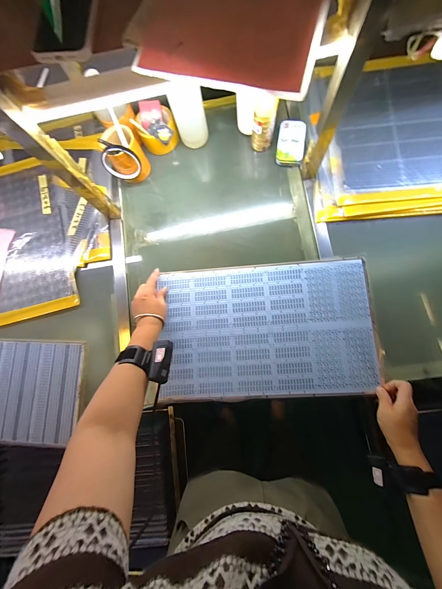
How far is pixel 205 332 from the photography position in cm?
55.6

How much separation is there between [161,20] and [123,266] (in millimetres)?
437

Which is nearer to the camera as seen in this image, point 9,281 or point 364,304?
point 364,304

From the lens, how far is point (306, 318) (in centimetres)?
54.1

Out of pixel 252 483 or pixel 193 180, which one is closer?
pixel 252 483

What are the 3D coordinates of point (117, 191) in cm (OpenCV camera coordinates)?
(-27.2, -27.3, 62.9)

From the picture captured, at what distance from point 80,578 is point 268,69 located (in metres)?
0.52

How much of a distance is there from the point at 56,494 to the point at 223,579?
179 mm

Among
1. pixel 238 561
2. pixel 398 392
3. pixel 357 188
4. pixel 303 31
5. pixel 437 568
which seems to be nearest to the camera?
pixel 238 561

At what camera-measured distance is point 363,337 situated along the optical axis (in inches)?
20.37

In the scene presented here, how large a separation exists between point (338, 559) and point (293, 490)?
29.0 centimetres

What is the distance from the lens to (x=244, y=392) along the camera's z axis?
1.726 feet

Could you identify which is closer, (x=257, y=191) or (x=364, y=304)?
(x=364, y=304)

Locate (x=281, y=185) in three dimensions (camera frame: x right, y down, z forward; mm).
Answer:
(149, -270, 593)

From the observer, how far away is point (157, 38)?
305 millimetres

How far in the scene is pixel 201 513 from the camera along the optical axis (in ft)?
1.41

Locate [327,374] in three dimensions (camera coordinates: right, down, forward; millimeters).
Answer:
(230, 173, 516)

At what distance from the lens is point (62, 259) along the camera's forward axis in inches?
23.41

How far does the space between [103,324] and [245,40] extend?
57.6 centimetres

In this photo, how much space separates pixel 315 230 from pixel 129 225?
1.521 feet

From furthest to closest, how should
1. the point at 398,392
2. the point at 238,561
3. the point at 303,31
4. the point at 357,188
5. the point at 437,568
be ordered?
the point at 357,188 → the point at 398,392 → the point at 437,568 → the point at 303,31 → the point at 238,561

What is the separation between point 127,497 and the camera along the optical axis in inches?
10.39

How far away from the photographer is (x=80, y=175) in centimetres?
46.8
